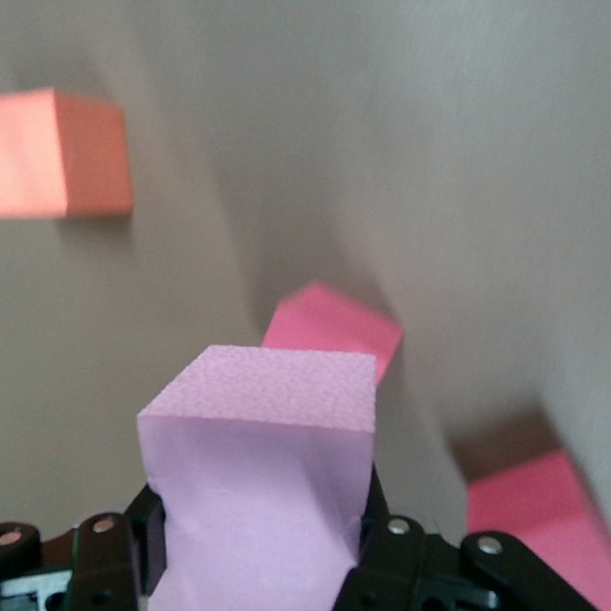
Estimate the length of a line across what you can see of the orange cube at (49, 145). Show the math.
True size ≈ 6.6 cm
Endpoints: (44, 90), (57, 216)
Size in the image = √((57 - 44)² + (216 - 90)²) = 127 px
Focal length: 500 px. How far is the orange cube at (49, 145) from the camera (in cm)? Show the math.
Distance = focal length × true size / size in the image = 500 × 6.6 / 127 = 26.0 cm
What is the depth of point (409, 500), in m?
0.311
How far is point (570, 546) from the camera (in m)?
0.222
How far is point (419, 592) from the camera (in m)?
0.099
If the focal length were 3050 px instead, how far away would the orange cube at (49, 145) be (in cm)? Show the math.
Distance = focal length × true size / size in the image = 3050 × 6.6 / 127 = 158.5 cm
